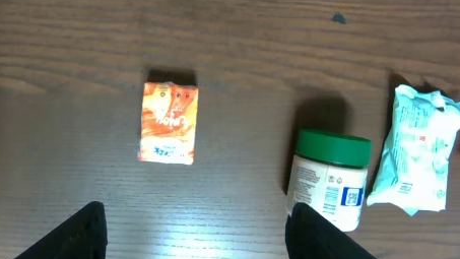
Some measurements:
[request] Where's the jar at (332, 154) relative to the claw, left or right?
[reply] Right!
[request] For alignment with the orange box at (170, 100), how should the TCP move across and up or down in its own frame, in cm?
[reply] Shift 2.2 cm to the left and 6.0 cm down.
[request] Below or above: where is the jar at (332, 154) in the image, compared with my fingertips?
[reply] In the image, the jar at (332, 154) is above the fingertips.
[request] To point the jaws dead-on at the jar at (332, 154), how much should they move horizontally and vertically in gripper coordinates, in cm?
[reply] The sideways and vertical offset from the gripper's axis to the jar at (332, 154) is 12.0 cm to the right and 9.3 cm down.
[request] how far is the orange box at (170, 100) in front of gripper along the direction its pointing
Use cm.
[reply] Close to 20.7 cm.
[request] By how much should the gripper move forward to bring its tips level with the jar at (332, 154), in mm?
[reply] About 167 mm.
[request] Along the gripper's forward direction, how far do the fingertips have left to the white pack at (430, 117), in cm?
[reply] 21.6 cm in the pointing direction.
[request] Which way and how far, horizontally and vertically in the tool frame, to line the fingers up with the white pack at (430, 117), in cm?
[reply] In the gripper frame, pointing the fingers straight at the white pack at (430, 117) calls for a shift of 23.4 cm to the right and 8.3 cm down.
